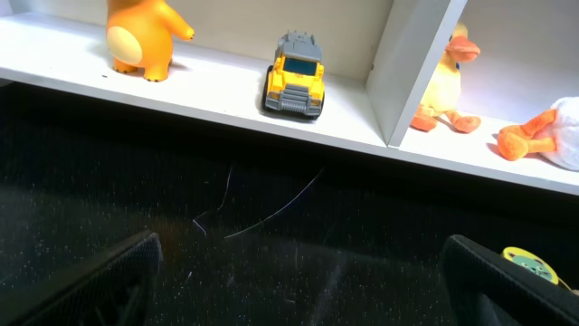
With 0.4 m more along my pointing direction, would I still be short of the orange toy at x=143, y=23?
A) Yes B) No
B
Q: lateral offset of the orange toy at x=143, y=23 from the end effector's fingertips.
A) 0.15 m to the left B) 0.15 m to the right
A
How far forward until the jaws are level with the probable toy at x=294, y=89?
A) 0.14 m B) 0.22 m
B
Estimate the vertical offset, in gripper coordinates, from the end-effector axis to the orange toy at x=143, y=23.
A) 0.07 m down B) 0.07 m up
B
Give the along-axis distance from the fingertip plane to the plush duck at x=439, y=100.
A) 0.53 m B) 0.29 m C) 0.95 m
B
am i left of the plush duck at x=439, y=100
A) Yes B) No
A
